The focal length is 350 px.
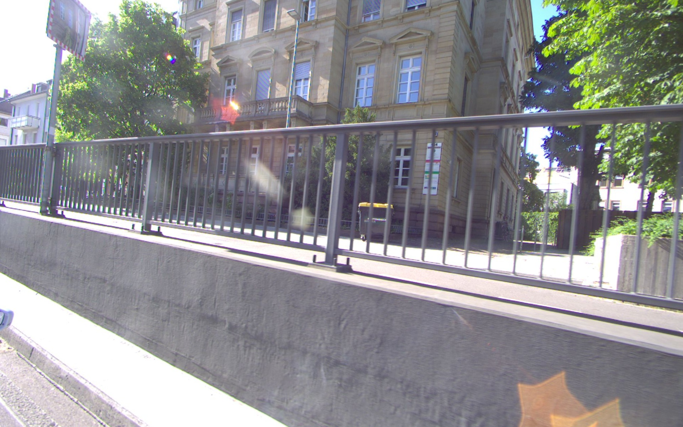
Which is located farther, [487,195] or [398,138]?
[487,195]

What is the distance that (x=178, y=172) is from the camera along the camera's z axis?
3.62 meters

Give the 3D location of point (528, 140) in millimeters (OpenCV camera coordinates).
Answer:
(1010, -436, 1912)

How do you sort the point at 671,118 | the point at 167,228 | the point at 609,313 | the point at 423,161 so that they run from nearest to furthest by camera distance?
the point at 671,118 < the point at 167,228 < the point at 609,313 < the point at 423,161

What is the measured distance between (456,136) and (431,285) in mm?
3981

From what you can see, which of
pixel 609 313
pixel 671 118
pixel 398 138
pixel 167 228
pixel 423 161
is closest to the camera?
pixel 671 118

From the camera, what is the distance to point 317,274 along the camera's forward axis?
5831 mm

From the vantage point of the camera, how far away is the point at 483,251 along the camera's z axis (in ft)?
41.3

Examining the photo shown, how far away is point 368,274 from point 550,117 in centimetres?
479

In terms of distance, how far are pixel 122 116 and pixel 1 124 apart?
53.7 m

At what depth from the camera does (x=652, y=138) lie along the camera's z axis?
1637 millimetres

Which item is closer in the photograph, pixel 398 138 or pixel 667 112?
pixel 667 112

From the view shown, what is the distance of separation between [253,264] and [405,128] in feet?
15.1

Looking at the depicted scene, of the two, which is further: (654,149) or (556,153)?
(556,153)

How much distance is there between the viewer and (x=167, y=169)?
11.9 ft

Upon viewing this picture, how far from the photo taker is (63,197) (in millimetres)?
4879

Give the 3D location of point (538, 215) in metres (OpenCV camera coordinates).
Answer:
(23.15, -0.91, 41.62)

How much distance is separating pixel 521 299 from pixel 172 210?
4.83 metres

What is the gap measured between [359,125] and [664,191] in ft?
37.7

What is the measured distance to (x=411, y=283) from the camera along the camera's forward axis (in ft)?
19.0

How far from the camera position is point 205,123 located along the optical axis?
20.7 meters

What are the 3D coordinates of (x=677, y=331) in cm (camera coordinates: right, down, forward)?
(401, 125, 420)

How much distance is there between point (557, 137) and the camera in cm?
186
